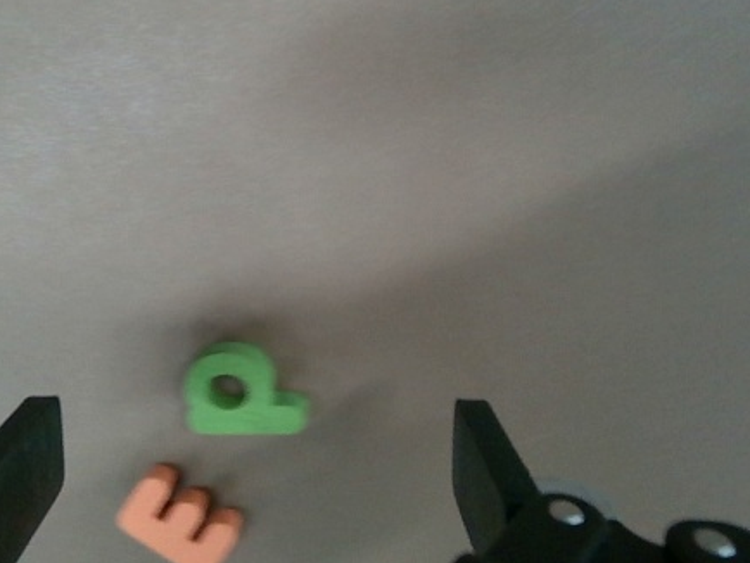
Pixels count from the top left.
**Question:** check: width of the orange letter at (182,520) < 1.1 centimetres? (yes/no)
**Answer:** no

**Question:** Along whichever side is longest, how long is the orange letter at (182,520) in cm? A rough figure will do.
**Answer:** 3

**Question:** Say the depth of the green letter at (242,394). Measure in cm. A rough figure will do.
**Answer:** 19

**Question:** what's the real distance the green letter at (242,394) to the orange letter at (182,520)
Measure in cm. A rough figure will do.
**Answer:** 4

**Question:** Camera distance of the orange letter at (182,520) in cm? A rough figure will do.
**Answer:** 19

